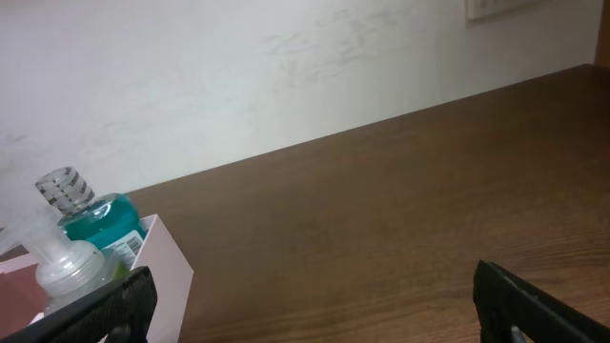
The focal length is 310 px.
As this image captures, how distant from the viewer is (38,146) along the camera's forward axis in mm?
602

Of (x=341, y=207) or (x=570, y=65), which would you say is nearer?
(x=341, y=207)

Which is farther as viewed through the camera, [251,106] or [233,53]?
[251,106]

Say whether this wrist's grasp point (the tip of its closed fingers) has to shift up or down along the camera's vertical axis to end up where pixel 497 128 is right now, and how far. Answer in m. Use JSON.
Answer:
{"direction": "up", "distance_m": 0.100}

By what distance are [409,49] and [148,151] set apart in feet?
1.772

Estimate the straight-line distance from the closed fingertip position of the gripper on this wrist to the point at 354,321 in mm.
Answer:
200

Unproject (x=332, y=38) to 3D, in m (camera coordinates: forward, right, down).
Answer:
(0.542, 0.052, -0.232)

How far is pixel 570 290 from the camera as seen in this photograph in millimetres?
238

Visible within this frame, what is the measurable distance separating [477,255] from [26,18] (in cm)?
73.1

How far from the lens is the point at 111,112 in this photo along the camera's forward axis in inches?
22.84

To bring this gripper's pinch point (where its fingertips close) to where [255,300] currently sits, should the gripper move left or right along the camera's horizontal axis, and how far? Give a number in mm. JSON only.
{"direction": "left", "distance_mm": 47}

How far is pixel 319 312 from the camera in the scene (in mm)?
282

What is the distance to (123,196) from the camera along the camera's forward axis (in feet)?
1.008

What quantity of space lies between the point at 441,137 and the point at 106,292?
1.654ft

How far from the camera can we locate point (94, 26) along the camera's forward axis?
0.512 meters

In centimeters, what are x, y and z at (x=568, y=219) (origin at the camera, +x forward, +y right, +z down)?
(29.4, 25.6, 4.7)

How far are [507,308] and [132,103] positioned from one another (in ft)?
2.099

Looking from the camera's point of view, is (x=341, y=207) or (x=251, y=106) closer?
(x=341, y=207)

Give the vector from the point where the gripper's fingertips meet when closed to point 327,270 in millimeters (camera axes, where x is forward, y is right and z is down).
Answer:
(229, 27, 69)

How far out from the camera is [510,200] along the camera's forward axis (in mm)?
335

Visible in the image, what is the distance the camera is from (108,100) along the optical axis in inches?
22.39

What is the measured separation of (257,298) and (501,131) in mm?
422

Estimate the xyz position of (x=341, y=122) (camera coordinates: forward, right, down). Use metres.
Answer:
(0.616, 0.078, -0.096)

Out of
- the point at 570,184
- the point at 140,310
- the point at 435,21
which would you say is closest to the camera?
the point at 140,310

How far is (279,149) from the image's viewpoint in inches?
24.95

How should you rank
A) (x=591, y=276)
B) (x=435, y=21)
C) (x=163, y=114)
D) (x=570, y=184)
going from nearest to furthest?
1. (x=591, y=276)
2. (x=570, y=184)
3. (x=435, y=21)
4. (x=163, y=114)

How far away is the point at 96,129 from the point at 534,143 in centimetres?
73.4
